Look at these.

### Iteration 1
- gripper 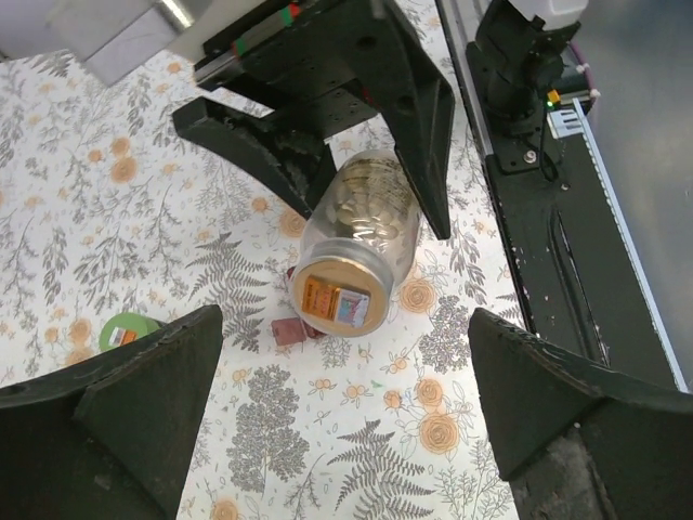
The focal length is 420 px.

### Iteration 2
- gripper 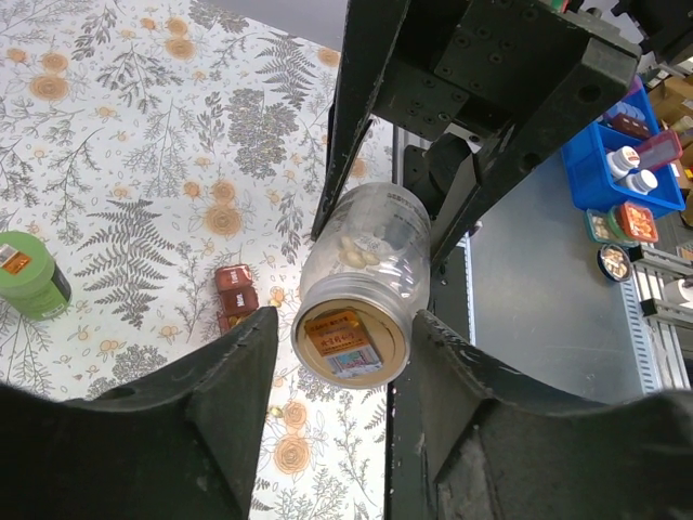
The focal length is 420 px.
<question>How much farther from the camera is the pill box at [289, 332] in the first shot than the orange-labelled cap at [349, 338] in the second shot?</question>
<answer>311 millimetres</answer>
